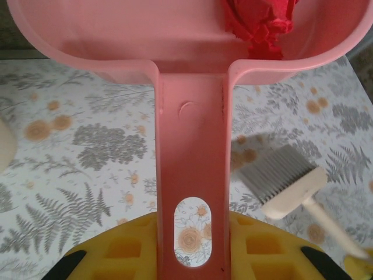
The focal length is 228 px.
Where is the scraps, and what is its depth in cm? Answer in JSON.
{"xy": [258, 23], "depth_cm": 10.1}
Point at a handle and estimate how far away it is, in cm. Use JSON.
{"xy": [192, 145], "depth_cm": 7.9}
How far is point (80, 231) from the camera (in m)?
0.357
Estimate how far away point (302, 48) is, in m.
0.106
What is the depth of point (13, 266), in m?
0.321
